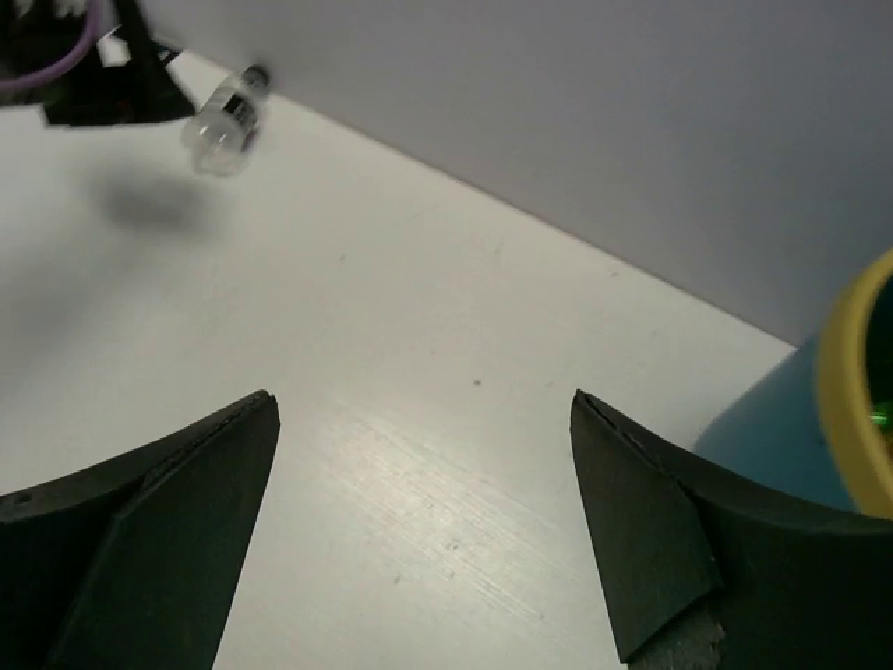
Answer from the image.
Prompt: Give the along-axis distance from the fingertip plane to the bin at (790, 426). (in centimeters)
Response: 8.1 centimeters

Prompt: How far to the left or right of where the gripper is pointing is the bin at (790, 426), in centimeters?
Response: 20.5 centimeters to the right

